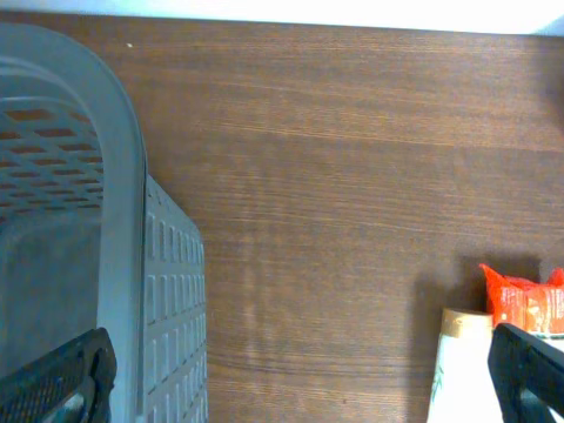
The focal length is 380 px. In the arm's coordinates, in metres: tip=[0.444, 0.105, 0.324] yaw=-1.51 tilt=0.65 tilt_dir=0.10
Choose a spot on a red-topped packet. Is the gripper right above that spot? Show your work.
Red-topped packet: at (529, 304)
Where the gripper would land: (310, 301)
Offset right in the image ≈ 0.217 m
Offset up in the image ≈ 0.000 m
Image right, in the arm's axes = (cos(yaw), sin(yaw)) = (cos(-1.51), sin(-1.51)) = (0.061, -0.998)
Image up, in the arm's axes = (-sin(yaw), cos(yaw)) = (0.998, 0.061)
Move = offset right × image right + offset up × image up = 0.217 × (0.061, -0.998) + 0.000 × (0.998, 0.061) = (0.013, -0.217) m
New position = tip + move = (0.444, 0.105) + (0.013, -0.217) = (0.457, -0.112) m
Distance to move = √(0.013² + (-0.217)²) = 0.217 m
Lined up (within 0.02 m)? 0.217 ≥ 0.02, so no
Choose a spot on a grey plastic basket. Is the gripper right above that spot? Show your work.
Grey plastic basket: at (66, 248)
Where the gripper would land: (310, 301)
Offset right in the image ≈ -0.279 m
Offset up in the image ≈ 0.055 m
Image right, in the arm's axes = (cos(yaw), sin(yaw)) = (cos(-1.51), sin(-1.51)) = (0.061, -0.998)
Image up, in the arm's axes = (-sin(yaw), cos(yaw)) = (0.998, 0.061)
Move = offset right × image right + offset up × image up = -0.279 × (0.061, -0.998) + 0.055 × (0.998, 0.061) = (0.038, 0.282) m
New position = tip + move = (0.444, 0.105) + (0.038, 0.282) = (0.482, 0.387) m
Distance to move = √(0.038² + 0.282²) = 0.285 m
Lined up (within 0.02 m)? 0.285 ≥ 0.02, so no
